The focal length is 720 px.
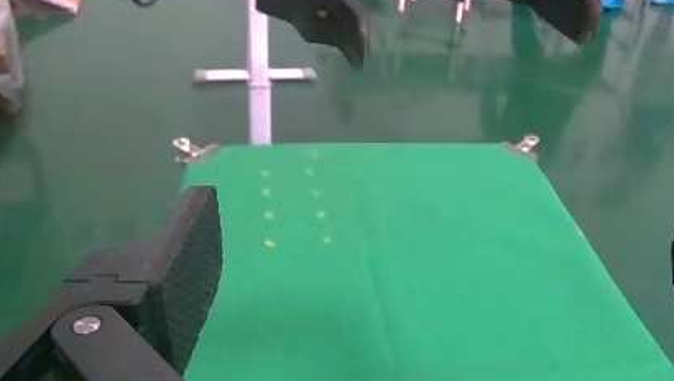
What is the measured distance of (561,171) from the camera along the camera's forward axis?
2.722 meters

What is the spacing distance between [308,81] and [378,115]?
1.597ft

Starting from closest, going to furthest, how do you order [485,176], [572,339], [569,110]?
1. [572,339]
2. [485,176]
3. [569,110]

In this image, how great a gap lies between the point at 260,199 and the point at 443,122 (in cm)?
203.0

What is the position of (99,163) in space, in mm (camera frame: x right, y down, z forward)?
(-816, -97, 2581)

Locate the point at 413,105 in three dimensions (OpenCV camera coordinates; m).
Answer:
(0.355, -0.387, 3.243)

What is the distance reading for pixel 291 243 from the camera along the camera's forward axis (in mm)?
1095

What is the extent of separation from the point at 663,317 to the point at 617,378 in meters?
1.322

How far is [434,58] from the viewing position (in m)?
3.690

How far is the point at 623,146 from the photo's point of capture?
9.403 feet

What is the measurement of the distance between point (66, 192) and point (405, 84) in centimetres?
166.3

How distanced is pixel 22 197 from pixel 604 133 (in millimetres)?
2232

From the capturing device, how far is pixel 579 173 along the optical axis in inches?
106.23

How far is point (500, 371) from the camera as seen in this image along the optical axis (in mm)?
858

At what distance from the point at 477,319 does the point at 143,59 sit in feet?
9.079

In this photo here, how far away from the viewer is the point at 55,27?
3722 millimetres

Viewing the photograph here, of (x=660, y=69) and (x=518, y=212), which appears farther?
(x=660, y=69)

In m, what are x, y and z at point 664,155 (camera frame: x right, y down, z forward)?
(1.343, -0.144, 2.808)

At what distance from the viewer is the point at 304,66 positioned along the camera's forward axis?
11.475 feet

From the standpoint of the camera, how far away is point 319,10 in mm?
290

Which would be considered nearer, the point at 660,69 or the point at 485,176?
the point at 485,176

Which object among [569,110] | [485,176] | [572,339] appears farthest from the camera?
[569,110]
